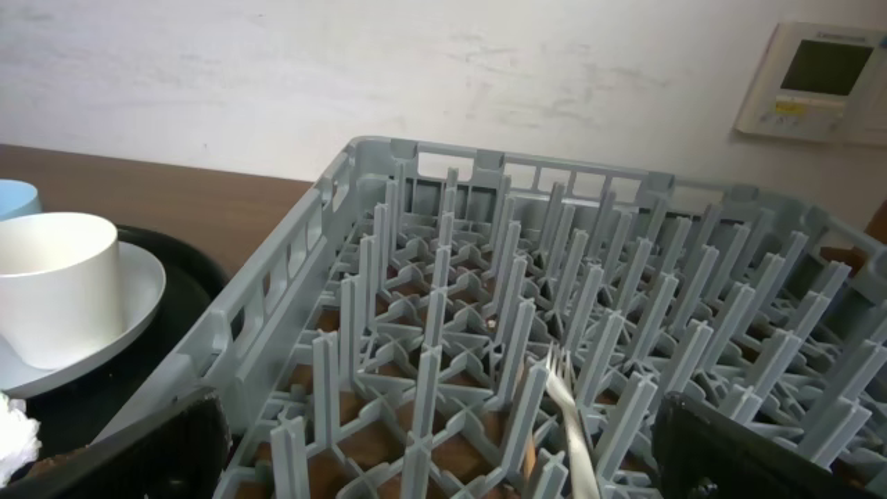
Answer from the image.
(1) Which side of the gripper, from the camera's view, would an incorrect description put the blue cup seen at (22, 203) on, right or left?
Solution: right
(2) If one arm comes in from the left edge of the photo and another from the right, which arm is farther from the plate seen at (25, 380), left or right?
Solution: right
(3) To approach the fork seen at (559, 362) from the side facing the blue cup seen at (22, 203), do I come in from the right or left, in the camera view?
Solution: left
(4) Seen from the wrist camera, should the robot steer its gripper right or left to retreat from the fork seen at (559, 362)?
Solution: left
